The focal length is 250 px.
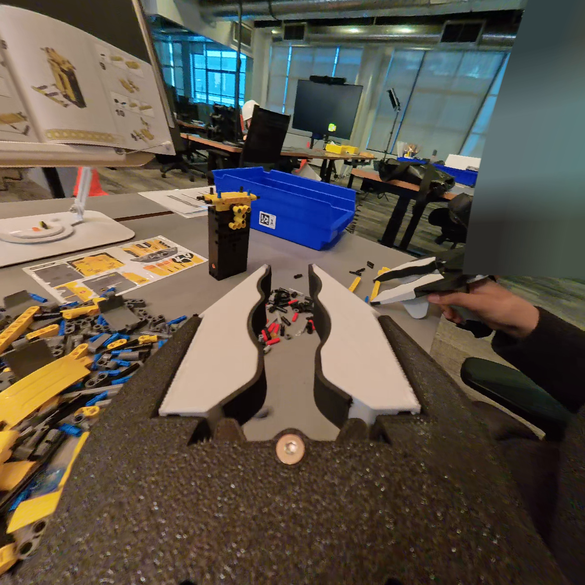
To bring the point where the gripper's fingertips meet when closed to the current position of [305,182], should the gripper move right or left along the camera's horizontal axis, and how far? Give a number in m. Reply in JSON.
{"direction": "right", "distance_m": 0.034}

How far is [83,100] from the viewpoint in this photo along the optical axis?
12.11 inches

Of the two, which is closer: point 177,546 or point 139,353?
point 177,546

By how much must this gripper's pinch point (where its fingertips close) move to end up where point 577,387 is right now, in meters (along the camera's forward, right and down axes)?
(0.135, 0.334, 0.126)

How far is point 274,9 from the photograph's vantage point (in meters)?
4.745

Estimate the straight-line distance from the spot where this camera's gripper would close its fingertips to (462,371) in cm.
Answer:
41.3

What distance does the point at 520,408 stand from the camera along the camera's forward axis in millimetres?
353

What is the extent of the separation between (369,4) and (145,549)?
623.2 cm

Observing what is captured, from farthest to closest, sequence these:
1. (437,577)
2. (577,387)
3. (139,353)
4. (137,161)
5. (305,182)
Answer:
(305,182), (137,161), (577,387), (139,353), (437,577)

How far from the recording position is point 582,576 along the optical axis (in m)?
0.141

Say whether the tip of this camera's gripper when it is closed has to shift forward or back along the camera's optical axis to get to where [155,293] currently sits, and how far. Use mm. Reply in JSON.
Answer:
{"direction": "forward", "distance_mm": 168}

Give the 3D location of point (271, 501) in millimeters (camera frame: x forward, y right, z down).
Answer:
(45, -4, 38)

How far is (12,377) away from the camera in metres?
0.191

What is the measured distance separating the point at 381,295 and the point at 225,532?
364mm

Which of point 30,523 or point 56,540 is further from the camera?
point 30,523

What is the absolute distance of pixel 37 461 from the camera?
6.15 inches

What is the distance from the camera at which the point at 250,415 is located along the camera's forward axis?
7.5 cm

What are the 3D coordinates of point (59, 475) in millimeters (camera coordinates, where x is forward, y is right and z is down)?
(154, -146, 115)

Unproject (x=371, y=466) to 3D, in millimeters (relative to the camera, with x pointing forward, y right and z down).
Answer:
(49, 16, 35)

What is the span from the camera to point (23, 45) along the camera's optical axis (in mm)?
268

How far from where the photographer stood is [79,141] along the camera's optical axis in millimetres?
307

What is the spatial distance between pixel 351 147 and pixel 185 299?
4946 millimetres

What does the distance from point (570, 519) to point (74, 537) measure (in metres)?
0.271

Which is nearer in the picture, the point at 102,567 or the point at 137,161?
the point at 102,567

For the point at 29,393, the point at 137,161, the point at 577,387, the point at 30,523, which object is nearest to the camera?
the point at 30,523

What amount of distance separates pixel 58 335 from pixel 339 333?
0.295 metres

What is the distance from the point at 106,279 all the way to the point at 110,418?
340 millimetres
